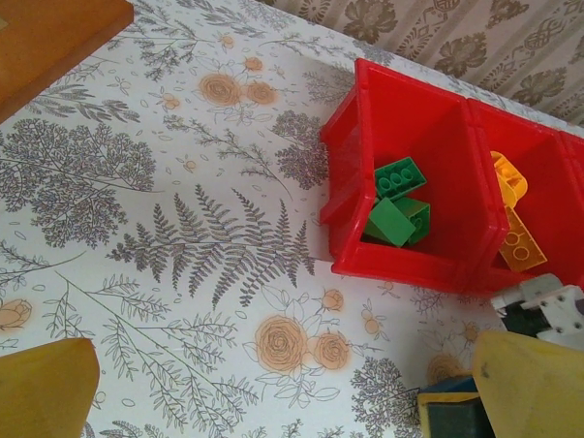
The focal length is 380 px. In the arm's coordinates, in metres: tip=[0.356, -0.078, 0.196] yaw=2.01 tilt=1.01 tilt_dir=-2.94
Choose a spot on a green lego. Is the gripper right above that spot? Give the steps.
Green lego: pixel (388, 225)
Where the gripper would land: (184, 400)
Error right in the image ≈ 0.149 m
Error up in the image ≈ 0.132 m
Image right, in the arm's axes = (cos(yaw), sin(yaw)) = (cos(2.01), sin(2.01)) = (-0.425, 0.905)
Image up, in the arm's axes = (-sin(yaw), cos(yaw)) = (-0.905, -0.425)
Move = error right × image right + error up × image up = 0.149 × (-0.425, 0.905) + 0.132 × (-0.905, -0.425) = (-0.183, 0.079) m
Target = tip + move = (0.356, -0.078) + (-0.183, 0.079) = (0.173, 0.001) m
Length of the move = √((-0.183)² + 0.079²) = 0.199 m
Lined up (within 0.02 m)? 0.199 ≥ 0.02, so no
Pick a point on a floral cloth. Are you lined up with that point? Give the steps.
Floral cloth: pixel (141, 205)
Where the gripper would land: (184, 400)
Error right in the image ≈ -0.047 m
Error up in the image ≈ 0.134 m
Image right, in the arm's axes = (cos(yaw), sin(yaw)) = (cos(2.01), sin(2.01)) = (-0.425, 0.905)
Image up, in the arm's axes = (-sin(yaw), cos(yaw)) = (-0.905, -0.425)
Move = error right × image right + error up × image up = -0.047 × (-0.425, 0.905) + 0.134 × (-0.905, -0.425) = (-0.101, -0.099) m
Target = tip + move = (0.356, -0.078) + (-0.101, -0.099) = (0.255, -0.177) m
Length of the move = √((-0.101)² + (-0.099)²) = 0.141 m
Lined up (within 0.02 m)? 0.141 ≥ 0.02, so no
